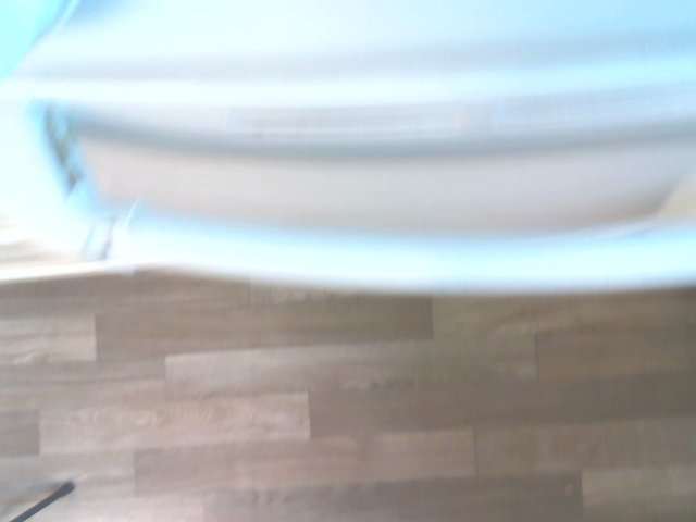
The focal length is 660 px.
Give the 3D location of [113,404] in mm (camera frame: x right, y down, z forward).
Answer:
(-354, 224, 998)

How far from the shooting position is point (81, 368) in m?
1.00

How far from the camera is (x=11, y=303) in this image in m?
1.01

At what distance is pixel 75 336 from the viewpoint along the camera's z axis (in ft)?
3.29

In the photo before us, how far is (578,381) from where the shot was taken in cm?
99.6

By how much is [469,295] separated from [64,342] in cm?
61.4

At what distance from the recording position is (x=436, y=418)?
3.258 ft

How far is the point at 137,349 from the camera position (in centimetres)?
99.9

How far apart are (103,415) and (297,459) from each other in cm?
29.8

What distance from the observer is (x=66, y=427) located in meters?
1.00

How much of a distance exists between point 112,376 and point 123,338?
0.06 m

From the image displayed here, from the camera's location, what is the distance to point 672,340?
1000 millimetres

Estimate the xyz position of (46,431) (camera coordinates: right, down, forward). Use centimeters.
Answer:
(-45.5, 26.5, 100.0)

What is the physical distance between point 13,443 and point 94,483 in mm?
137

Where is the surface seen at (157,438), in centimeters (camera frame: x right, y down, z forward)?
(-28.8, 27.6, 99.5)

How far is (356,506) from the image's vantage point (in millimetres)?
989

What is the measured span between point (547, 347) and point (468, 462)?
210mm

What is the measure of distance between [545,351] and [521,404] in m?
0.09
